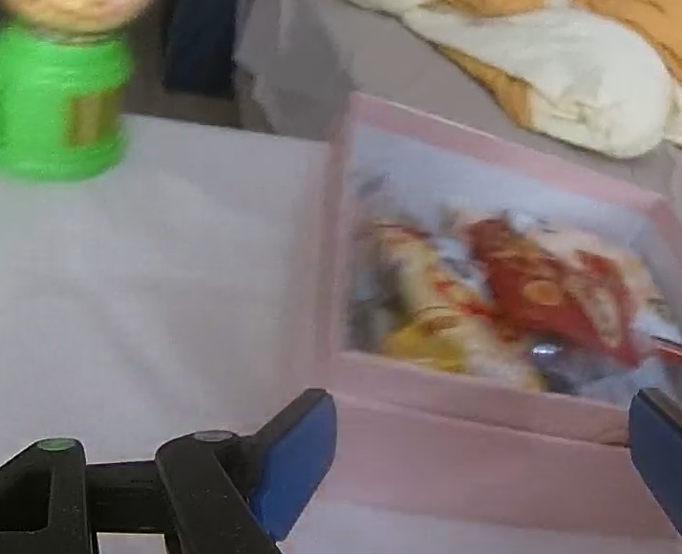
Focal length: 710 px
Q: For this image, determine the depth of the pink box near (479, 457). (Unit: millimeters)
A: 222 millimeters
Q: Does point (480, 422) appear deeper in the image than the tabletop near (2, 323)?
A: No
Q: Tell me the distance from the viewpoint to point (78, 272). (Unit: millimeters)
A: 290 millimeters
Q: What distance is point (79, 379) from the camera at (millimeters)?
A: 248 millimeters
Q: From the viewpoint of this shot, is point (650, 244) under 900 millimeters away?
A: Yes
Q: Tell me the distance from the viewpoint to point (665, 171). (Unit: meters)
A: 0.826 meters
